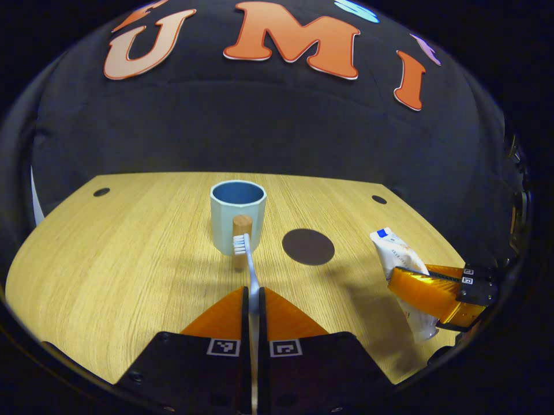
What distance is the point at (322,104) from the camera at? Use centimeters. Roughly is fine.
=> around 45 cm
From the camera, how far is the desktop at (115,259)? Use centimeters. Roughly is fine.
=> around 23 cm
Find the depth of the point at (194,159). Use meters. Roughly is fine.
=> around 0.50 m
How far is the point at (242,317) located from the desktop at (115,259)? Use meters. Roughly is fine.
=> around 0.30 m
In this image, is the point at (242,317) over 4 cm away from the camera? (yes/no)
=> yes
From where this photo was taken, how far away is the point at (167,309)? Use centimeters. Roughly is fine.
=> around 19 cm
